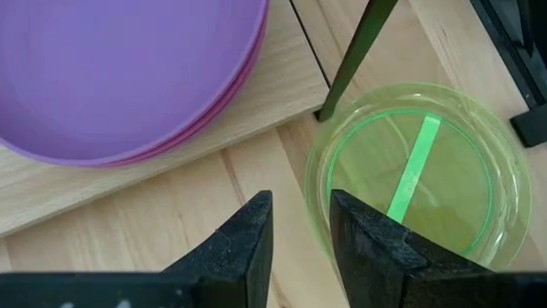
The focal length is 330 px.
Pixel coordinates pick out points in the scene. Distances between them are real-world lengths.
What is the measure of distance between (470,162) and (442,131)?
0.030 metres

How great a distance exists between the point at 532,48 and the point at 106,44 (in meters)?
0.314

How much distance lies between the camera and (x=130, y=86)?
0.210 m

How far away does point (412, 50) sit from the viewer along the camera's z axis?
25.4 cm

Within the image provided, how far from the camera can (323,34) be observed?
25.9cm

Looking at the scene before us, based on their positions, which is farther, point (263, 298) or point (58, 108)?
point (58, 108)

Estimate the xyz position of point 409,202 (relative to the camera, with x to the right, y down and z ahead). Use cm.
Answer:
(10.0, 3.6, 24.0)

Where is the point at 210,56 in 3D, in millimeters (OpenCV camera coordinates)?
(-38, -59, 198)

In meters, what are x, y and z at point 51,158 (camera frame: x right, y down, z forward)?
(-0.115, 0.002, 0.168)

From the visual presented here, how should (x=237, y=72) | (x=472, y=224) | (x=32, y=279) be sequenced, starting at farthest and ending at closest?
1. (x=472, y=224)
2. (x=237, y=72)
3. (x=32, y=279)

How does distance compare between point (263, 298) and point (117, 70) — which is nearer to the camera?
point (263, 298)

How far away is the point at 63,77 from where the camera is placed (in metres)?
0.213

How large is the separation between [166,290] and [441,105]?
0.259 metres

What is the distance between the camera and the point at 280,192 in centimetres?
24.6

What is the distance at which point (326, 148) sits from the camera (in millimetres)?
248

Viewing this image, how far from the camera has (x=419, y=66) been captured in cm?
25.3

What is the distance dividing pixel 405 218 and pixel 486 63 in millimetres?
136

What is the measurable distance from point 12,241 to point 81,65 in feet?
0.510

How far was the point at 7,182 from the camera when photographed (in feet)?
0.722

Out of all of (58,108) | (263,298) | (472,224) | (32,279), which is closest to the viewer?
(32,279)

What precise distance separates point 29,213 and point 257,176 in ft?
0.517

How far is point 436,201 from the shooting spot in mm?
239

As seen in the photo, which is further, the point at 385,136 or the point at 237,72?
the point at 385,136
